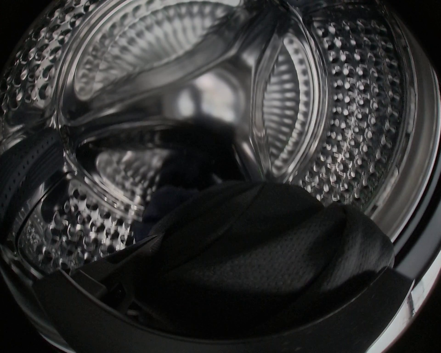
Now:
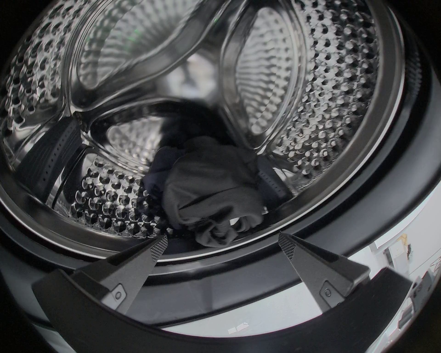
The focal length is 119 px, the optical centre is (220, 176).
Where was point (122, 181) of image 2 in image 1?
[107, 223]
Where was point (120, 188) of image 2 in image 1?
[103, 232]
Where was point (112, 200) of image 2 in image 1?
[91, 248]
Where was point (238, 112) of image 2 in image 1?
[259, 148]
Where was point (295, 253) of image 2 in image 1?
on the gripper
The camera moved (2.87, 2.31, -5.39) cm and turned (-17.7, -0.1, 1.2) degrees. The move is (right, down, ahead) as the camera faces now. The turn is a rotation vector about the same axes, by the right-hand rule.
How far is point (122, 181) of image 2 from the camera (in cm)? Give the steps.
Match in image 1: (107, 223)
Lens distortion: too large to triangulate
Depth by eye ≈ 22.8 cm
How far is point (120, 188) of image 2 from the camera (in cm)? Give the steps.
Match in image 1: (103, 232)
Lens distortion: too large to triangulate
Depth by eye ≈ 21.7 cm
